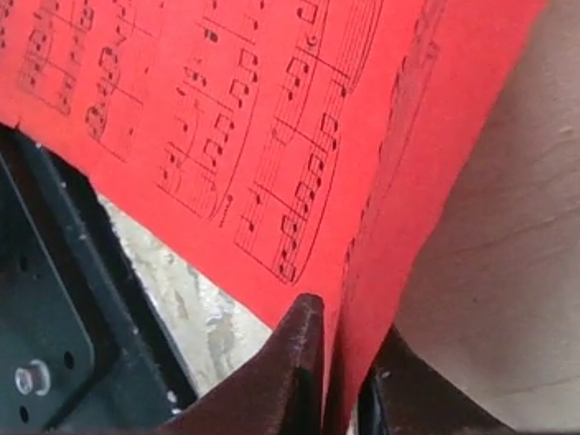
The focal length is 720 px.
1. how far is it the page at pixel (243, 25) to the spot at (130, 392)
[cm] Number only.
12.6
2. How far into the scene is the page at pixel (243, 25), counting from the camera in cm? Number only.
18.5
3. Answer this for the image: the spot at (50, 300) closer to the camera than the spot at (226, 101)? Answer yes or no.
no
